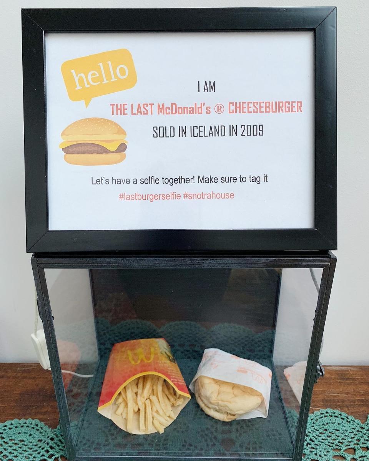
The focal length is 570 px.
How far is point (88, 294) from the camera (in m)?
0.66
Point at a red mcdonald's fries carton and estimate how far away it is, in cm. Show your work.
Location: (142, 387)
Endpoints: (141, 433), (144, 339)
Span in the image = √((144 − 141)² + (433 − 339)²) = 94 px
True span ≈ 11.3 cm
Distance = focal length × true span ÷ span in the image = 570 × 11.3 ÷ 94 = 68.5 cm
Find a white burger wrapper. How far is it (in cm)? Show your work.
Location: (236, 375)
Endpoints: (202, 354), (270, 397)
Span in the image = √((270 − 202)² + (397 − 354)²) = 80 px
True span ≈ 9.5 cm
Distance = focal length × true span ÷ span in the image = 570 × 9.5 ÷ 80 = 67.7 cm
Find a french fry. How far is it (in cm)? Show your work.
Location: (129, 408)
Endpoints: (128, 382), (130, 433)
Span in the image = √((130 − 128)² + (433 − 382)²) = 51 px
True span ≈ 6.0 cm
Distance = focal length × true span ÷ span in the image = 570 × 6.0 ÷ 51 = 67.1 cm
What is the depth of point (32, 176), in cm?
56.3
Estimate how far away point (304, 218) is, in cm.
56.9
